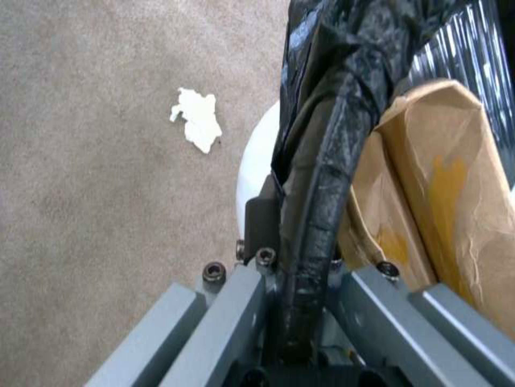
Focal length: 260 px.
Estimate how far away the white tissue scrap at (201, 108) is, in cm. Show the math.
Physical size: about 9.6 cm
Opposite edges: (184, 133), (212, 94)
Size in pixels = sqrt((212 - 184)^2 + (133 - 94)^2) = 48 px
Distance = focal length * physical size / size in pixels = 260 * 9.6 / 48 = 52.0 cm
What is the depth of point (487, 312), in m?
0.114
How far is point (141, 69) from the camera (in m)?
0.520
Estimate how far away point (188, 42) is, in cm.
59.0
